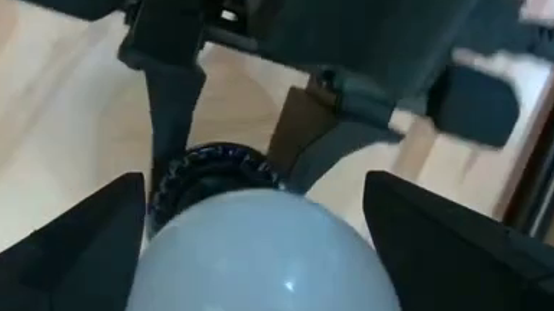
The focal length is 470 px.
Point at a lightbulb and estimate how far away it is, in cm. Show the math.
Position in the image: (264, 282)
Edges: (133, 282), (390, 282)
Apparent span = 390 - 133 = 257 px
Real span: about 4.9 cm
Distance = focal length * real span / apparent span = 470 * 4.9 / 257 = 9.0 cm
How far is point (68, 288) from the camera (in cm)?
6.5
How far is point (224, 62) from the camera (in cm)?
41.8
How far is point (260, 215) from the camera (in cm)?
9.0
